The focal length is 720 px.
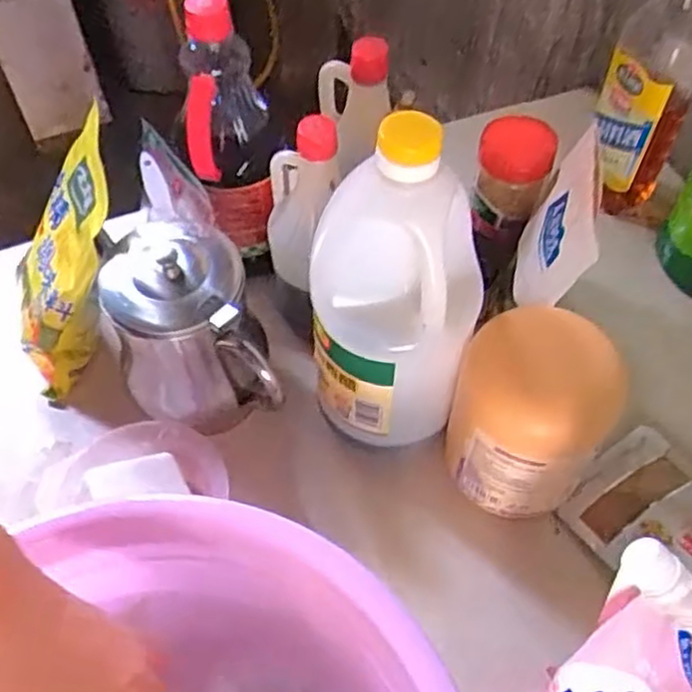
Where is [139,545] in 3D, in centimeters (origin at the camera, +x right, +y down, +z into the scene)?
(-12.6, 12.2, 44.0)

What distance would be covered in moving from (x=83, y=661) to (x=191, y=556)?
119 millimetres

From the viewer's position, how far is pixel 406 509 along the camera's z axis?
0.573m

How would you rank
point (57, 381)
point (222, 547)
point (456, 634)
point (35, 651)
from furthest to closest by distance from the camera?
point (57, 381), point (456, 634), point (222, 547), point (35, 651)

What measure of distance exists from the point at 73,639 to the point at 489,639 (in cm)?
32.7

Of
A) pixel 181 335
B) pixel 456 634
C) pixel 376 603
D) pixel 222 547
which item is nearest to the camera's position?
pixel 376 603

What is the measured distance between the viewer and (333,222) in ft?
1.500

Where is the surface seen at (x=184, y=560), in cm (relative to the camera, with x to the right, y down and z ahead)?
(-10.1, 13.5, 45.4)

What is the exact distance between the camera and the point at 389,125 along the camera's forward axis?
1.295 ft

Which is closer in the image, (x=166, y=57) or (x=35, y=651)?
(x=35, y=651)

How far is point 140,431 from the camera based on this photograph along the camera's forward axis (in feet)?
1.906

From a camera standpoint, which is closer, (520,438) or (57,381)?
(520,438)

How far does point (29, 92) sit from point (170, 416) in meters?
1.236

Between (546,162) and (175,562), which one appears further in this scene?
(546,162)

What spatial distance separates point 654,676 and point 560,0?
83.5 centimetres

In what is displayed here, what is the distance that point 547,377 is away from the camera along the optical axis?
0.458 m

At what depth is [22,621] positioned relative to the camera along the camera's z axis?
1.078ft

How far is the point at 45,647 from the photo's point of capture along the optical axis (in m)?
0.329

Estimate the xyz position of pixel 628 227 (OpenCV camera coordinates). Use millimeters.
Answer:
(292, -122, 749)

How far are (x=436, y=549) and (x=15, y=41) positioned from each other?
136.8cm

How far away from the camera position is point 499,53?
3.615 ft

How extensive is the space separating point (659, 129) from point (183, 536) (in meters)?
0.571

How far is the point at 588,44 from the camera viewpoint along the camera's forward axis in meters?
0.914
